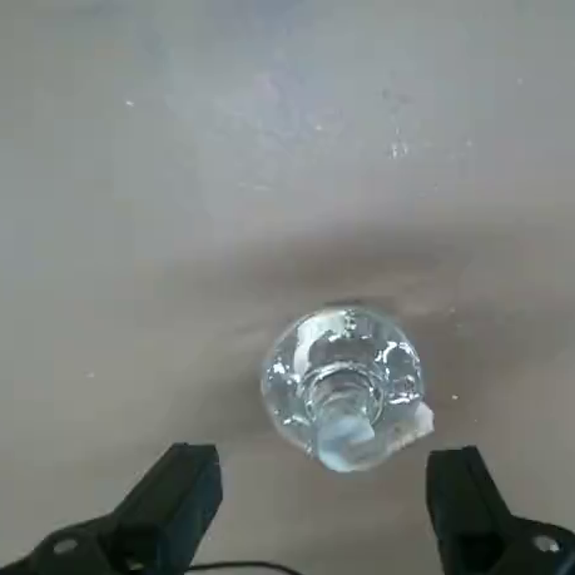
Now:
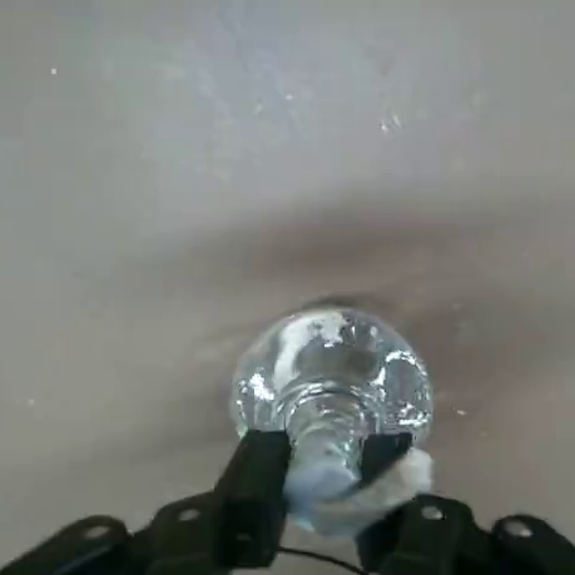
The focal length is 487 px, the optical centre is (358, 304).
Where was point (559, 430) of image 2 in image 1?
[539, 420]
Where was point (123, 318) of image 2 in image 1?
[170, 309]
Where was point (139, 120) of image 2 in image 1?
[194, 145]
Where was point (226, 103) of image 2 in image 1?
[265, 133]
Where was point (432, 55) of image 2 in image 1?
[437, 99]
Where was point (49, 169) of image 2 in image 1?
[117, 183]
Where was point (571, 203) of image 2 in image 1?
[551, 224]
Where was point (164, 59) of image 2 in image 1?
[217, 96]
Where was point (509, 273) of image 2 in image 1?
[497, 282]
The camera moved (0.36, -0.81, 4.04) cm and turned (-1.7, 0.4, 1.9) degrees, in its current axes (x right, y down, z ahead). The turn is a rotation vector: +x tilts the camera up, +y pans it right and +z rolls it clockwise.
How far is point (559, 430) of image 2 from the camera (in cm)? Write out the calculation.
In image 1: (539, 420)
Lens distortion: small
With the camera's turn undone = (539, 420) rotated by (1.7, -0.4, -1.9) degrees = (537, 399)
Disparity in y = 399 − 430 = -31 px
Pixels from centre = 399 − 304 = 95 px
Depth = (focal length × move down − pixels from centre × move ahead) ÷ disparity = (487 × (-0.81) − 95 × 4.04) ÷ (-31) = (-394.47 − 383.8) ÷ (-31) = -778.27 ÷ (-31) = 25.1 cm
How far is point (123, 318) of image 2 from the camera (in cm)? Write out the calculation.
In image 1: (170, 309)
Lens distortion: small
With the camera's turn undone = (170, 309) rotated by (1.7, -0.4, -1.9) degrees = (166, 301)
Disparity in x = 166 − 123 = 43 px
Pixels from centre = 166 − 358 = -192 px
Depth = (focal length × move right − pixels from centre × move ahead) ÷ disparity = (487 × 0.36 − (-192) × 4.04) ÷ 43 = (175.32 − (-775.68)) ÷ 43 = 951 ÷ 43 = 22.1 cm
